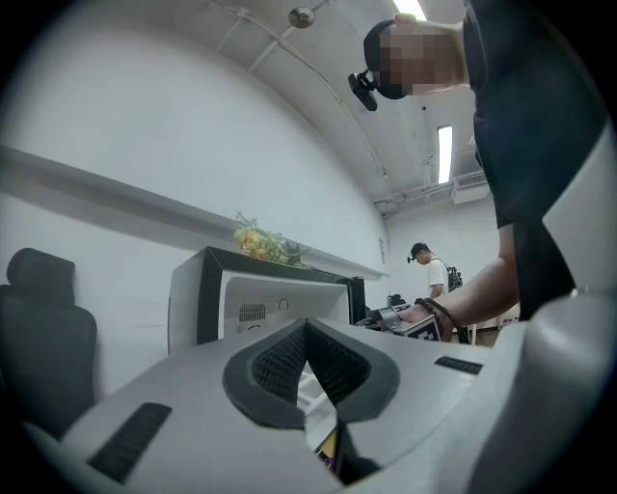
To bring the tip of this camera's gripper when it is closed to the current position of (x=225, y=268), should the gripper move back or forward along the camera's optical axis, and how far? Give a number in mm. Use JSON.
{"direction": "forward", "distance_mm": 38}

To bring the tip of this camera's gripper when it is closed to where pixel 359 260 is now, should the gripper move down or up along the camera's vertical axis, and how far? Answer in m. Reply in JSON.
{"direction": "down", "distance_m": 0.116}

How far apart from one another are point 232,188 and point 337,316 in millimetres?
752

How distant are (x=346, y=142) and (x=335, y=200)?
0.997m

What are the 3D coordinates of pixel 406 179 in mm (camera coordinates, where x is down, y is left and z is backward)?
(-1305, -1931, -2404)

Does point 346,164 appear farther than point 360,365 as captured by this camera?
Yes

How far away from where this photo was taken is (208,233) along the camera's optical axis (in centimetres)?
66.2

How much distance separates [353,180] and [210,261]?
96.50 inches

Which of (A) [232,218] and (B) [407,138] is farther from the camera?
(B) [407,138]

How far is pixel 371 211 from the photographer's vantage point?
2.653 metres

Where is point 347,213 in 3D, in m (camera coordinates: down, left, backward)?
(-0.393, -0.476, -1.700)

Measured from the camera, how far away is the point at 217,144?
62.6 centimetres

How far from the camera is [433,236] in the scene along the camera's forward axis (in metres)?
2.620

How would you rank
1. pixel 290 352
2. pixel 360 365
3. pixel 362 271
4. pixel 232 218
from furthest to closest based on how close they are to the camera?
pixel 362 271 > pixel 232 218 > pixel 290 352 > pixel 360 365

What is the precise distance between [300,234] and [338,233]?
0.566 metres

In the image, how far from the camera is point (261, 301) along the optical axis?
0.408m

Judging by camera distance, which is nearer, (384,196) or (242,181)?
(242,181)

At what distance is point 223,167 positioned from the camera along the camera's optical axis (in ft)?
2.118

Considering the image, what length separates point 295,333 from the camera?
88mm

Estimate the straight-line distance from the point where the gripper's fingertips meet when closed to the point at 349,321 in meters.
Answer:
0.371

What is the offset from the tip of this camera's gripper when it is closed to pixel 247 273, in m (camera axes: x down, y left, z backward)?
(-0.020, 0.083, -0.061)

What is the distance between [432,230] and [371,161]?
212.4cm

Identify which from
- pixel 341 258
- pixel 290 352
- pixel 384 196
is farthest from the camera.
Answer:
pixel 384 196

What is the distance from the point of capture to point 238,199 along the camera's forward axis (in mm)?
696

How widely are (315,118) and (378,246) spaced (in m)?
2.239

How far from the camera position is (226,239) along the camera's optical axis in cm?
72.5

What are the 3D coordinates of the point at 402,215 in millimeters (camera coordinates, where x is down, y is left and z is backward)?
(-746, -2300, -3152)
